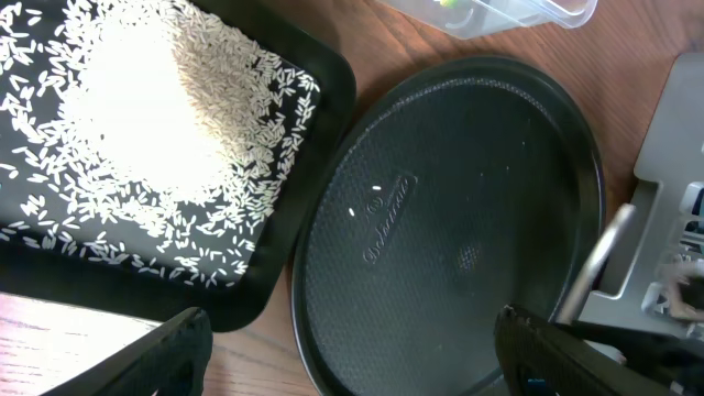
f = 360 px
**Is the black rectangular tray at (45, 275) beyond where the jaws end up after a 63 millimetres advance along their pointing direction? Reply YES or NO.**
YES

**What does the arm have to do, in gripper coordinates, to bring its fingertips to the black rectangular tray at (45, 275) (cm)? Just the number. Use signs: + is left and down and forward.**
[17, 5, 9]

